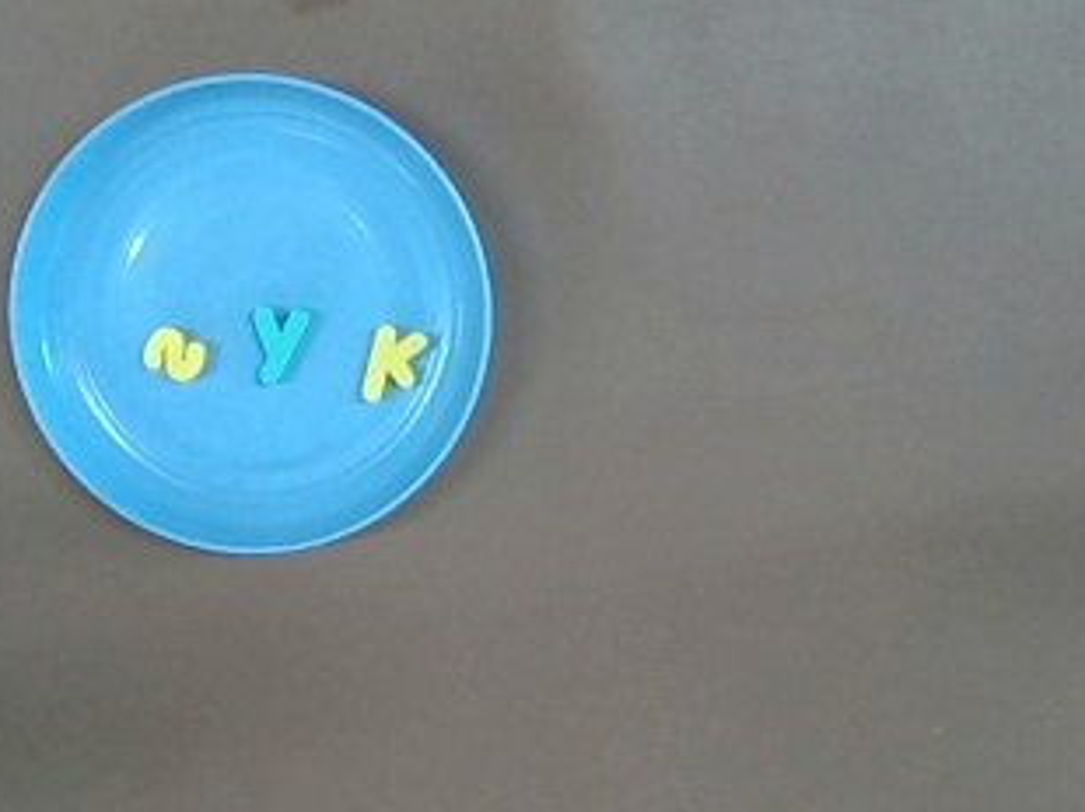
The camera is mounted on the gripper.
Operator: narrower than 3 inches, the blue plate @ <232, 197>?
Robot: No.
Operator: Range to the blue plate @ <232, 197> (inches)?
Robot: 22.5
